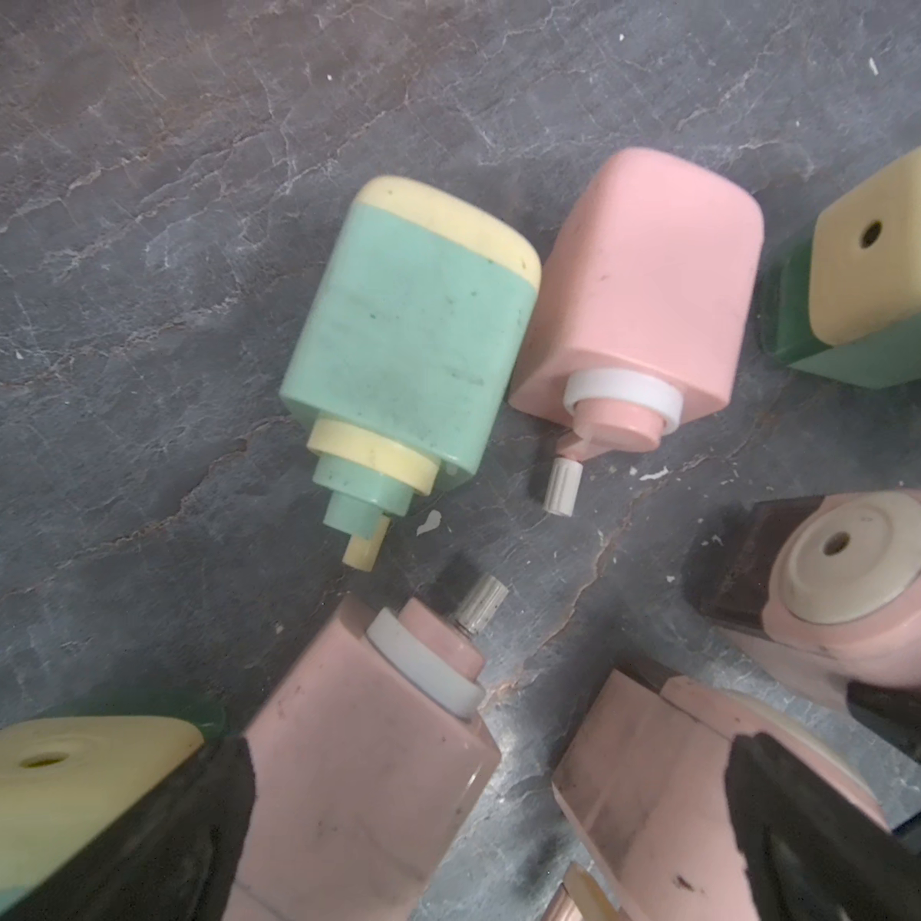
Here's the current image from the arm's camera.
lateral/vertical alignment correction for the green sharpener near (416, 335)

Left by 0.7 inches, up by 2.3 inches.

Tell me how much farther the gripper must advance to line up with the green sharpener near (416, 335).

Approximately 2.5 inches.

